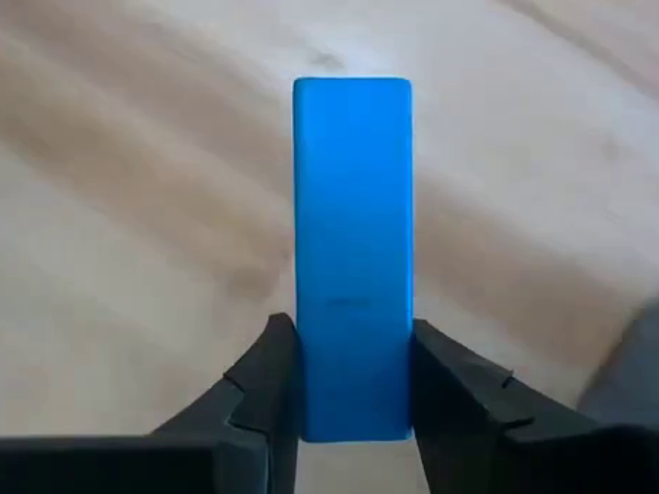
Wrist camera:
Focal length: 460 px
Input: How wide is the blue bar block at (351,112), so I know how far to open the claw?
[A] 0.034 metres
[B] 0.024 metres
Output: [B] 0.024 metres
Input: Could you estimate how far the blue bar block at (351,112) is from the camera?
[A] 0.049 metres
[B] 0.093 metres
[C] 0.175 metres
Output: [B] 0.093 metres
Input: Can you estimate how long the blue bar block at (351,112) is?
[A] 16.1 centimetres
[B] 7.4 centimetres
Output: [B] 7.4 centimetres
